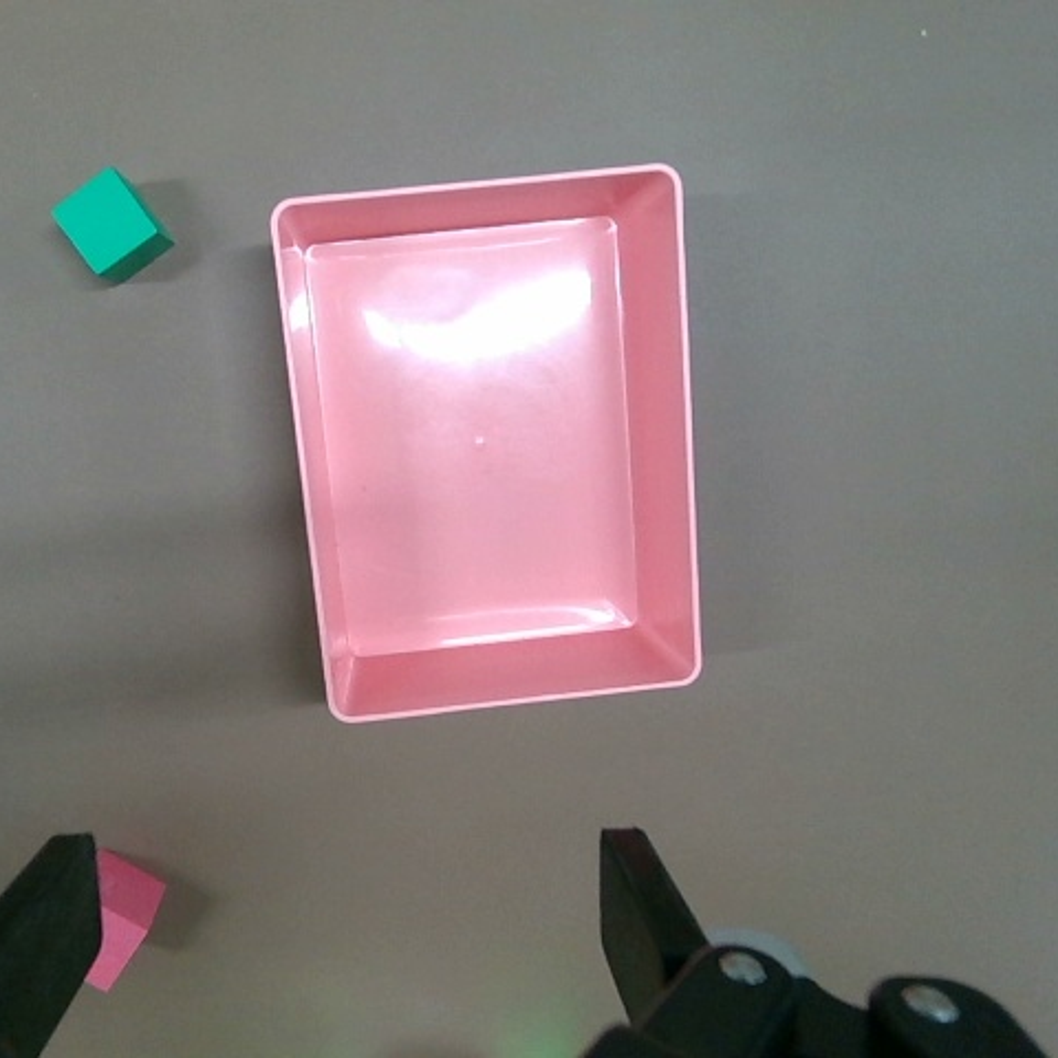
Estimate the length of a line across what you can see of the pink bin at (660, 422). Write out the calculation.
Real size ~ 32.6 cm
Edges: (473, 184), (529, 702)
Size in pixels = sqrt((529 - 473)**2 + (702 - 184)**2) = 521 px
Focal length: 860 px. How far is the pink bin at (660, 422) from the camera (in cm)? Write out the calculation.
Depth = focal length * real size / size in pixels = 860 * 32.6 / 521 = 53.8 cm
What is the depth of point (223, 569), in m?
0.63
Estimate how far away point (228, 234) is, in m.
0.58
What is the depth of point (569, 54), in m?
0.57
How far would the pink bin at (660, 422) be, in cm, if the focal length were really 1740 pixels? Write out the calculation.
Depth = focal length * real size / size in pixels = 1740 * 32.6 / 521 = 108.9 cm
